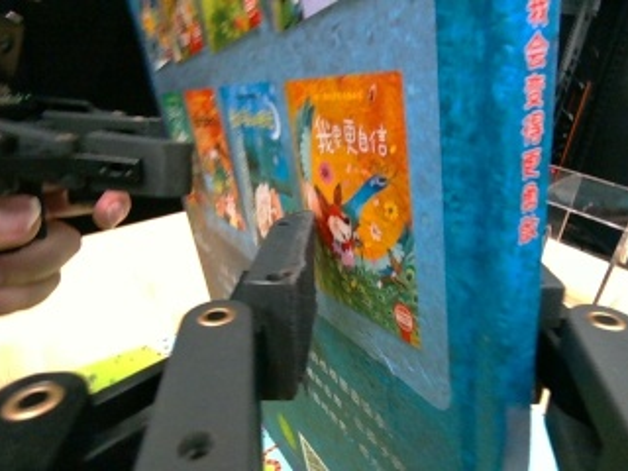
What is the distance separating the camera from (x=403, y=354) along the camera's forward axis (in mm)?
88

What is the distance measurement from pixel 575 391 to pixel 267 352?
5.1 centimetres

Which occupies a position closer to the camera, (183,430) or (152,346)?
(183,430)

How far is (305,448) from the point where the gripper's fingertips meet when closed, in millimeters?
123

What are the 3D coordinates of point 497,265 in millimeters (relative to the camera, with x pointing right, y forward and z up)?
(28, 63, -5)

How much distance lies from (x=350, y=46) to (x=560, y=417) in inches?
2.89

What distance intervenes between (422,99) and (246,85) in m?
0.076

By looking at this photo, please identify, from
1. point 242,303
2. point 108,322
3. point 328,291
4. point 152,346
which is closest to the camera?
point 242,303

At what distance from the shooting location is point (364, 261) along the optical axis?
91 millimetres

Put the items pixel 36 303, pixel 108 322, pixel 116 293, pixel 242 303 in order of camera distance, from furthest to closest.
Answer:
pixel 116 293, pixel 108 322, pixel 36 303, pixel 242 303

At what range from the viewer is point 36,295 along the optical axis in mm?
229

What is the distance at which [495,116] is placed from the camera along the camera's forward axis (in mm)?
60

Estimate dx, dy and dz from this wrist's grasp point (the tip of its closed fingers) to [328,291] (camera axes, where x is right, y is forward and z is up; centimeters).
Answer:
(-1.4, 0.3, -0.8)

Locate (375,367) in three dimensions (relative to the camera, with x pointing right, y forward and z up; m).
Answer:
(0.015, 0.099, -0.031)

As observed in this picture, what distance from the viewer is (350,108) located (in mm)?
81

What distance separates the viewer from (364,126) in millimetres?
79

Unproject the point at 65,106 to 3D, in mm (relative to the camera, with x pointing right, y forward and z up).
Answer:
(-138, 248, 72)

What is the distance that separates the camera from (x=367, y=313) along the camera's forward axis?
0.096 m

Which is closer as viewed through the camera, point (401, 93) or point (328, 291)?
point (401, 93)

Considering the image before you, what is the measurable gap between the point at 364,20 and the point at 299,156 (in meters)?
0.040

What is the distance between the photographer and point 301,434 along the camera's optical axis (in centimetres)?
19.2

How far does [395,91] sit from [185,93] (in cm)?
14.7

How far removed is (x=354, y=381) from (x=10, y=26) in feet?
0.772

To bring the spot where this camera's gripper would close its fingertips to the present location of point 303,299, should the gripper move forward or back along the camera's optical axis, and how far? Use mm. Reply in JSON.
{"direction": "back", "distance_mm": 31}

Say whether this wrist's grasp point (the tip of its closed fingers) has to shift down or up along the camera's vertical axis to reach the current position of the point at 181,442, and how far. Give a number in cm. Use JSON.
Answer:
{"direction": "down", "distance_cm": 1.7}

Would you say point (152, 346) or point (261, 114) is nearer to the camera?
point (261, 114)

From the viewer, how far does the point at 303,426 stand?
0.188m
